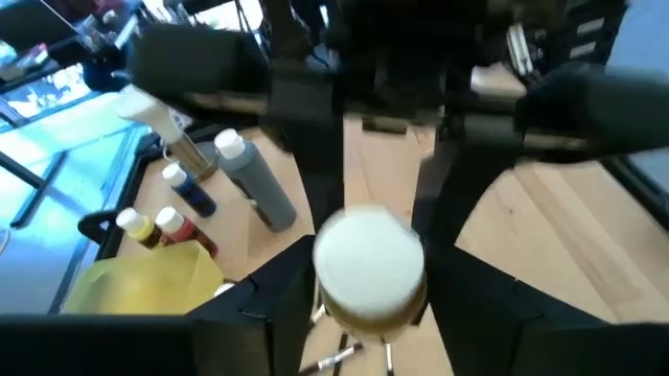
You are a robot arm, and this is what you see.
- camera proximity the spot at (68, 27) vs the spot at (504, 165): The spot at (504, 165).
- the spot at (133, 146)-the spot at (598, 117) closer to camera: The spot at (598, 117).
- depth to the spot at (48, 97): 3.14 m.
